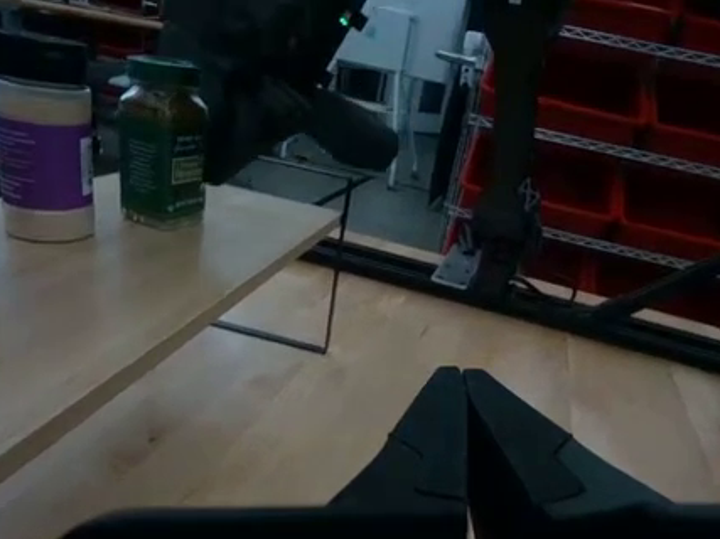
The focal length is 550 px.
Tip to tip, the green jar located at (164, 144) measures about 110 millimetres.
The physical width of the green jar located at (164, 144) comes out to 55 millimetres.
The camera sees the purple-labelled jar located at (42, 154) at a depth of 303 millimetres.
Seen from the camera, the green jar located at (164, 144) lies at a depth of 354 millimetres.
